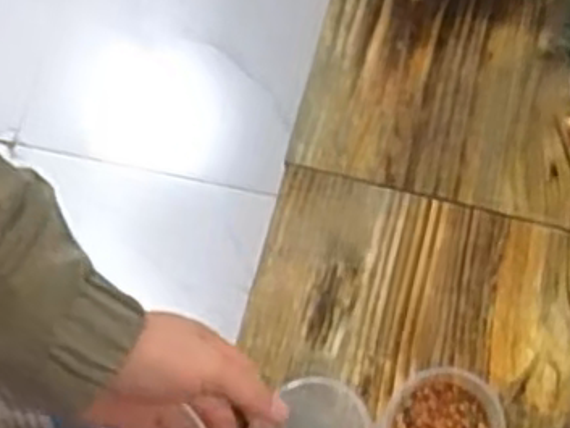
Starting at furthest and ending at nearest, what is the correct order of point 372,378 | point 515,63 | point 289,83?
point 289,83
point 515,63
point 372,378

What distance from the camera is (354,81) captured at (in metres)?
0.69

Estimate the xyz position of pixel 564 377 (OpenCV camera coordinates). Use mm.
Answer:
(187, 109, 608)

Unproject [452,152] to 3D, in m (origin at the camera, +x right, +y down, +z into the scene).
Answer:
(0.121, -0.044, 0.673)

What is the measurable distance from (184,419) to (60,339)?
12.6cm

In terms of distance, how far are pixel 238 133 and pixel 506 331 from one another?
103.6 cm

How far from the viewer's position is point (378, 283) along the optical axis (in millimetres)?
641

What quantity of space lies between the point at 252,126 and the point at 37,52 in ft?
1.23

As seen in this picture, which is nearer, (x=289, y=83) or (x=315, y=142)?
(x=315, y=142)

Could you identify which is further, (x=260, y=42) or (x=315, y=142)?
(x=260, y=42)

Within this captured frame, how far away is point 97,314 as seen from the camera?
1.638 feet

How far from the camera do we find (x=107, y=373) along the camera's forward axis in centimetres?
50.2

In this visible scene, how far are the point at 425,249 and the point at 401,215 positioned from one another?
31mm

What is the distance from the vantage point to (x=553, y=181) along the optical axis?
660 millimetres

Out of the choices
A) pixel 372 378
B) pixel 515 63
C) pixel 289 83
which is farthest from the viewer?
pixel 289 83

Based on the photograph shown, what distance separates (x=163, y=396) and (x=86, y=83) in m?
1.20

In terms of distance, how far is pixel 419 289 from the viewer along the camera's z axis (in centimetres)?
63.5

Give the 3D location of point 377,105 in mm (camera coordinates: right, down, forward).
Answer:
(67, -77, 681)

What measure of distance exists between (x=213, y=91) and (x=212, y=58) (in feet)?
0.17

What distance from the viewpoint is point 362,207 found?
0.67 meters

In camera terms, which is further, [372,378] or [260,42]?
[260,42]

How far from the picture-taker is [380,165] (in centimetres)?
66.7

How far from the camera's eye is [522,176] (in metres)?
0.66
